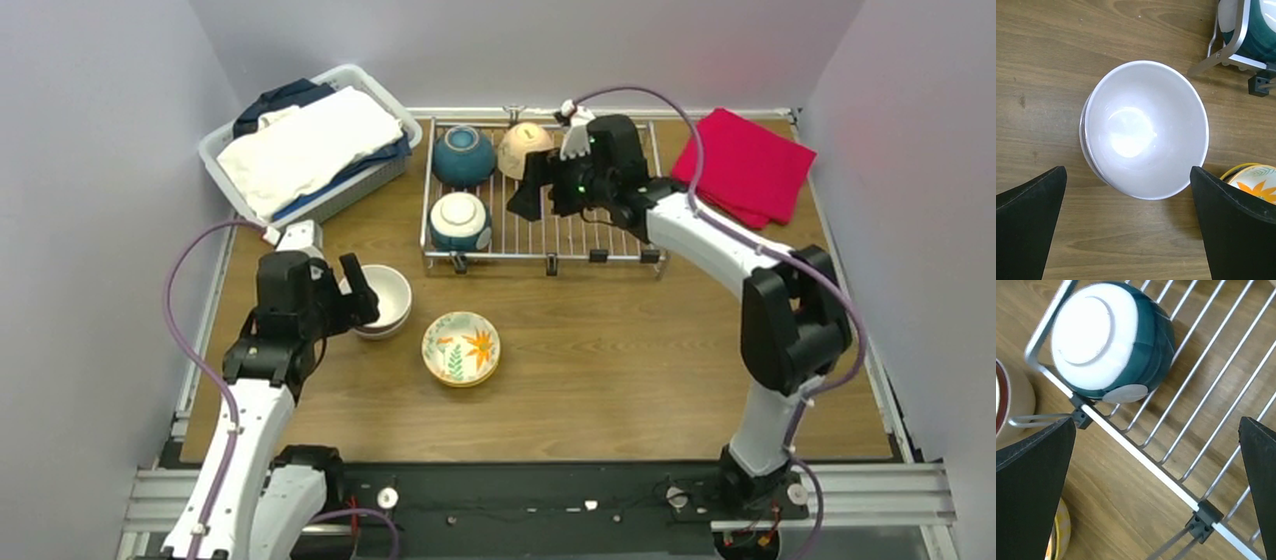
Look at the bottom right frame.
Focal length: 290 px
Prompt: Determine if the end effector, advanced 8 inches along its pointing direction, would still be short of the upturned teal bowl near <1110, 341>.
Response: No

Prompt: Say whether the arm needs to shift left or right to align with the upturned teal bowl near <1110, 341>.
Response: left

